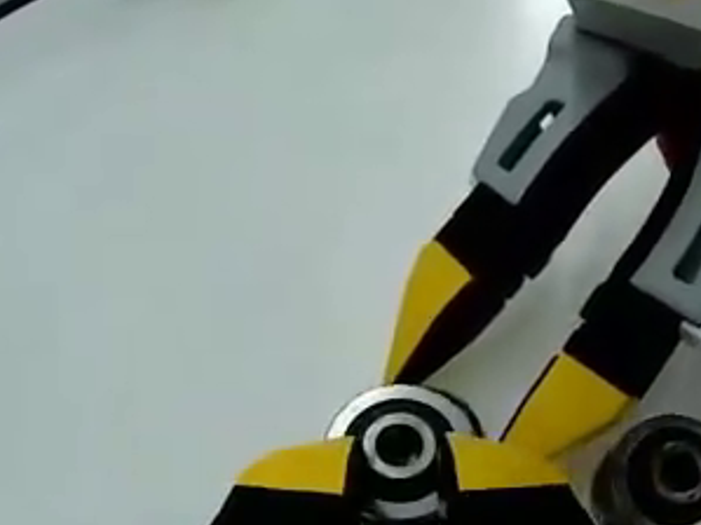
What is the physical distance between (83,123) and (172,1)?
300 mm

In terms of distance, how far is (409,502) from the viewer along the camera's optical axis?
0.391ft

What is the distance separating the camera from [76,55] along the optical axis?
0.447 meters

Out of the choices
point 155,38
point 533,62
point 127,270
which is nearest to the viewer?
point 127,270

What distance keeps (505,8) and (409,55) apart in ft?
0.478

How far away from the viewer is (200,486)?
0.475 feet

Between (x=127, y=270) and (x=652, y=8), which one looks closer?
(x=652, y=8)

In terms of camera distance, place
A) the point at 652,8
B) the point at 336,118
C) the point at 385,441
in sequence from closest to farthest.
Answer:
the point at 652,8, the point at 385,441, the point at 336,118

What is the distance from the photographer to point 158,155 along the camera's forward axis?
277mm

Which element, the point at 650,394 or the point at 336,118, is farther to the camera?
the point at 336,118

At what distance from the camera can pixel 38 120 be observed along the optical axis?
346 millimetres

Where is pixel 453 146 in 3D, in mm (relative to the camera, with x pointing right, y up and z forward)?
(54, 61, 253)

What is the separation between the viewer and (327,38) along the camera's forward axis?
37.3cm

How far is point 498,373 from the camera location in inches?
6.34

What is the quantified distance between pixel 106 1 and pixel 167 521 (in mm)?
737

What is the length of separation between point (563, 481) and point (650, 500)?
0.185 feet

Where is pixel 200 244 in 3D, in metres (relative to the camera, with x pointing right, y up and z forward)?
(-0.069, 0.007, 0.221)

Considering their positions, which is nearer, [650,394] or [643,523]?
[643,523]

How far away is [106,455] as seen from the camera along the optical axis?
15.3 centimetres

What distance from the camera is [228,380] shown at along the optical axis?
17.2 centimetres

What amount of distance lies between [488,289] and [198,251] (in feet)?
0.439

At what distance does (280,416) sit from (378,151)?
0.491ft

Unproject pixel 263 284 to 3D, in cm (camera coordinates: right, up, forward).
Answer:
(-3.6, -0.9, 20.1)
